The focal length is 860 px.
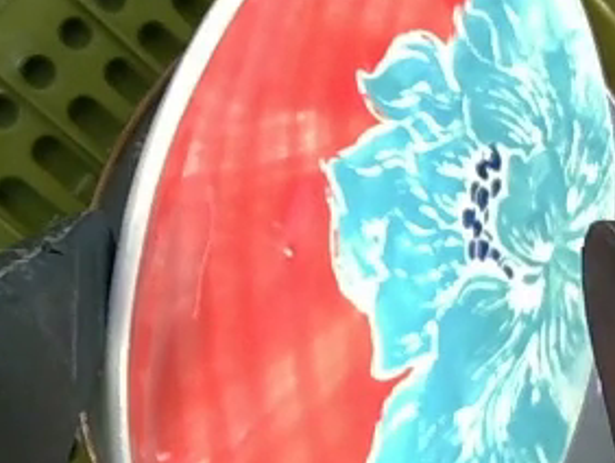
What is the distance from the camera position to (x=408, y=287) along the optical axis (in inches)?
7.77

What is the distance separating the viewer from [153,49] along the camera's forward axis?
26.7 cm

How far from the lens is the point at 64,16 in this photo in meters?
0.253

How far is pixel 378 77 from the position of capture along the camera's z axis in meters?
0.184

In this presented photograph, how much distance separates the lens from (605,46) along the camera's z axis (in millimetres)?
293

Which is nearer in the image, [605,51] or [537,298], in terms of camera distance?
[537,298]

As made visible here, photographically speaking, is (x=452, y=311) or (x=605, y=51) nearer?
(x=452, y=311)

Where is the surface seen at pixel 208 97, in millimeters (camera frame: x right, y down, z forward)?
(-18, -24, 154)

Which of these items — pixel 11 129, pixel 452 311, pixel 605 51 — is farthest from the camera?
pixel 605 51

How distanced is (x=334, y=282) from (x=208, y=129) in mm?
47

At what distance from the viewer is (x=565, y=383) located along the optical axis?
0.230 meters

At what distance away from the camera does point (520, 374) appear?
0.722ft

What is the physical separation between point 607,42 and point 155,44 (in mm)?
155

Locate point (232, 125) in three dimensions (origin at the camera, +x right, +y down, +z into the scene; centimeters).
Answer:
(-1.4, -2.0, 15.9)

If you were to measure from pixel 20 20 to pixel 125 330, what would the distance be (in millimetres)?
137

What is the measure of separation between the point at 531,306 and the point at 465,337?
2.4cm

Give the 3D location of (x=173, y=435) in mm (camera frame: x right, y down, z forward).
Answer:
(-23, 35, 156)

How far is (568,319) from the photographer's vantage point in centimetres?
22.9

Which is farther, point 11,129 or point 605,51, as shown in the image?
point 605,51

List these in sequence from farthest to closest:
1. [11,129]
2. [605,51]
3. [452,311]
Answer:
[605,51], [11,129], [452,311]

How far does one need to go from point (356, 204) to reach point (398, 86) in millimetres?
28

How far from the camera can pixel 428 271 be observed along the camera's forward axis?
201 millimetres

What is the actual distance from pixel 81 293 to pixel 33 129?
4.95 inches
